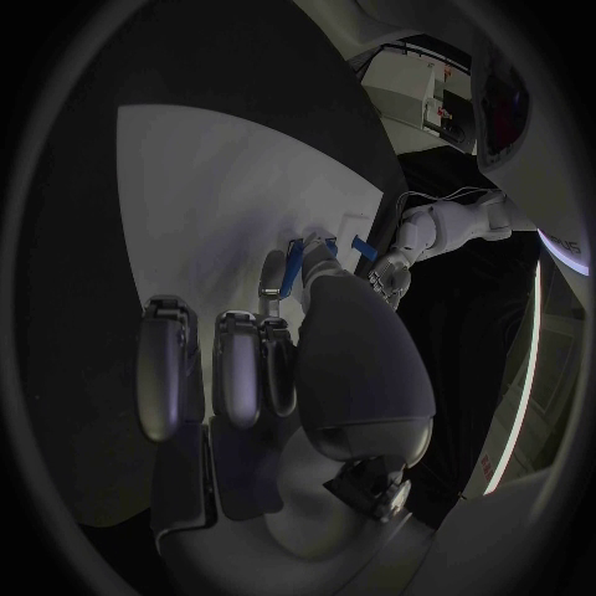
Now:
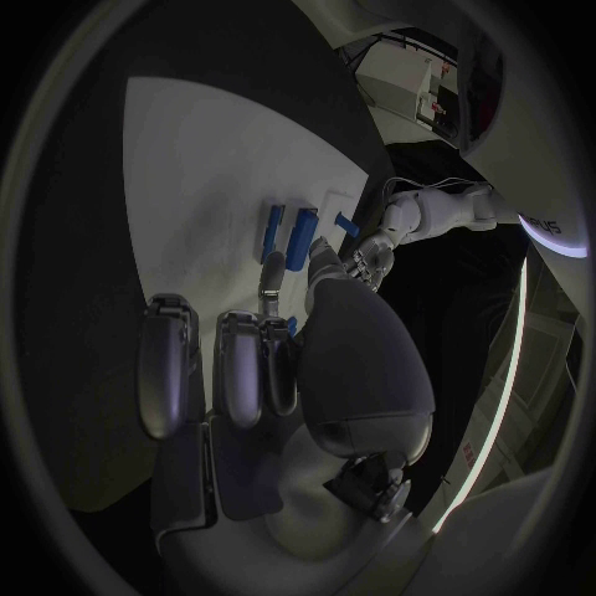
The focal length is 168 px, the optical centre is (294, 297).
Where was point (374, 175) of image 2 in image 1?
[388, 192]
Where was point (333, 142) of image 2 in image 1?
[349, 162]
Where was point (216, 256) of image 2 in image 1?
[229, 296]
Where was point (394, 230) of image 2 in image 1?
[410, 248]
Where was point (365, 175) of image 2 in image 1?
[380, 193]
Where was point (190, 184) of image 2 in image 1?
[196, 222]
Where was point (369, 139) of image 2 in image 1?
[383, 156]
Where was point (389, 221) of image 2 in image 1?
[404, 240]
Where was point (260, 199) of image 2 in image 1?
[274, 231]
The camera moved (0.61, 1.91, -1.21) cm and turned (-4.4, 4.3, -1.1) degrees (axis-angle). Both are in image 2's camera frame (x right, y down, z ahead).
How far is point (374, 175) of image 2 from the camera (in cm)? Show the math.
In image 1: (388, 192)
Lens distortion: too large to triangulate
Depth by eye: about 36.2 cm
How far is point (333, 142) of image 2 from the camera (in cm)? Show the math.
In image 1: (349, 162)
Lens distortion: too large to triangulate
Depth by eye: about 18.8 cm
